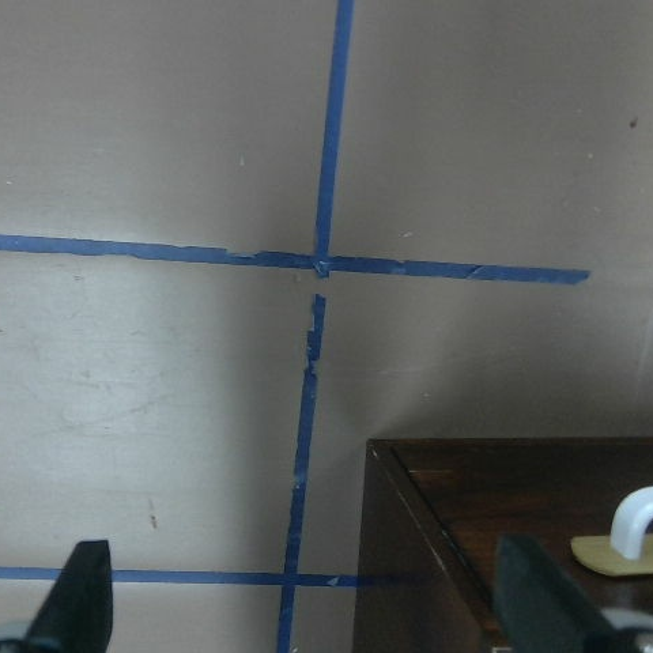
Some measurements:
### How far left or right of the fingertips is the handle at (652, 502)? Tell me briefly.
Best guess: 0.176 m right.

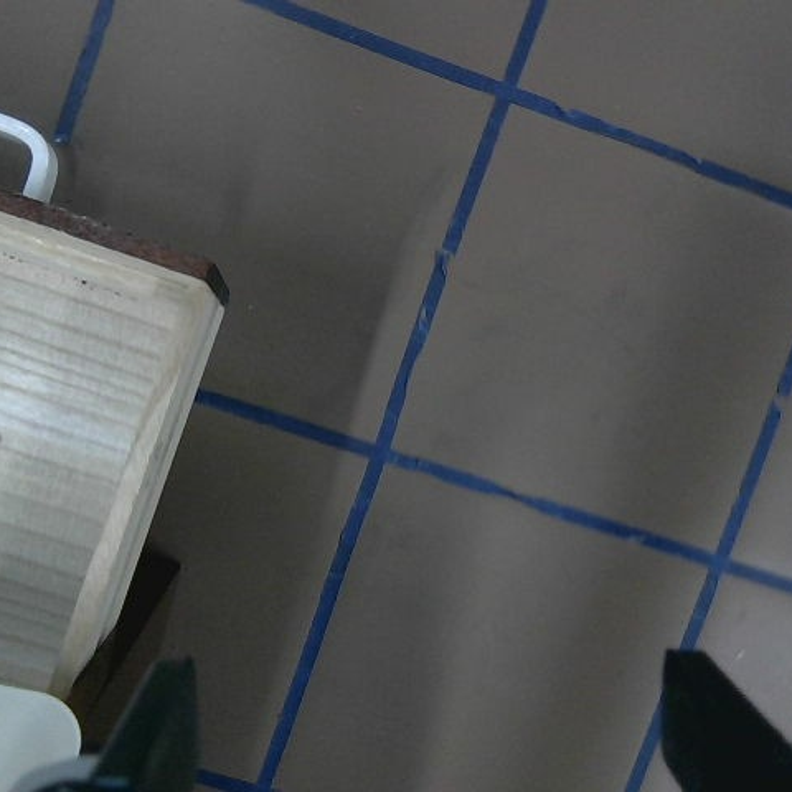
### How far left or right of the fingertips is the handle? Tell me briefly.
Best guess: 0.153 m left.

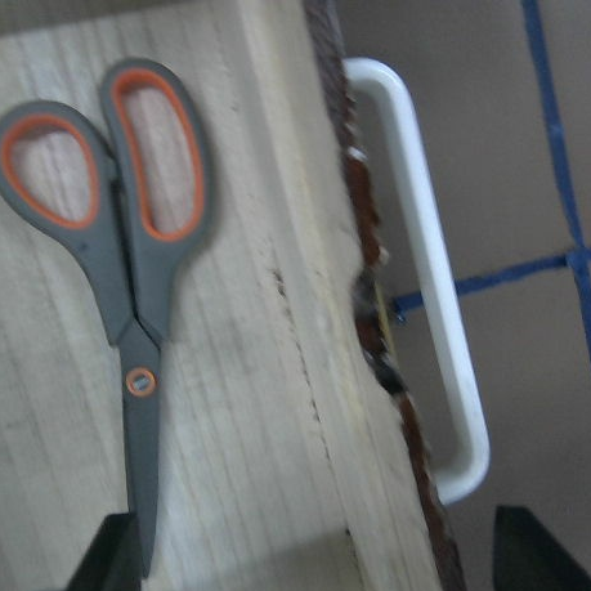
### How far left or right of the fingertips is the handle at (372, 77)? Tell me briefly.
Best guess: 0.024 m right.

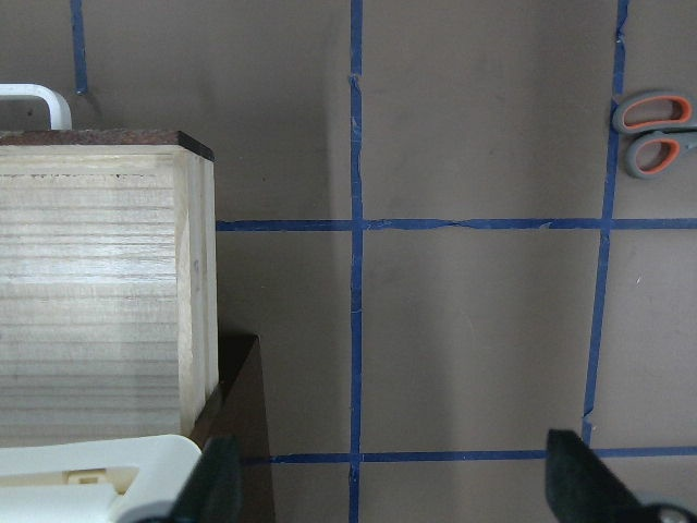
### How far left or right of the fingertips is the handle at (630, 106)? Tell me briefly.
Best guess: 0.240 m right.

